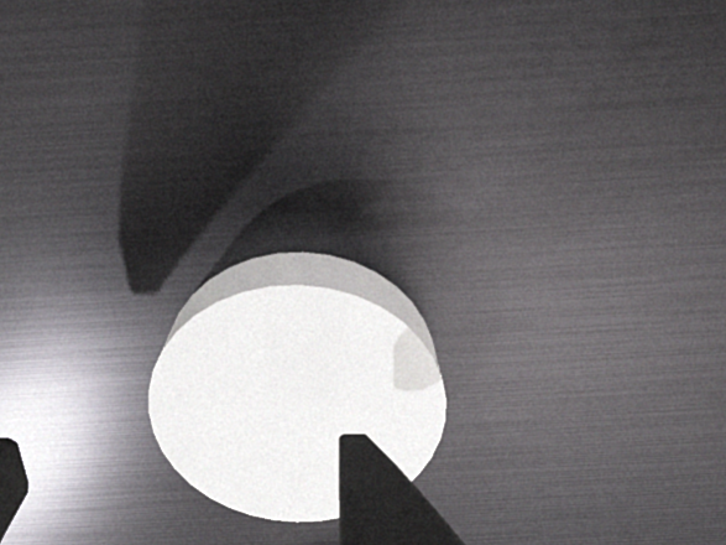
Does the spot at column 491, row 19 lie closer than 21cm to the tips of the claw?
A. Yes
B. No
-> A
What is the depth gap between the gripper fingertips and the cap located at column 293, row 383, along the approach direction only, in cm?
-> 1.1cm
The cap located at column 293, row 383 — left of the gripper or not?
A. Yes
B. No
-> B
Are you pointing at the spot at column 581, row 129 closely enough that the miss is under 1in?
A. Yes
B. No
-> B
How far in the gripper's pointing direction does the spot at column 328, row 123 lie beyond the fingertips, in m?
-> 0.023m
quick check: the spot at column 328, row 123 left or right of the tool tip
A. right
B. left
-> A
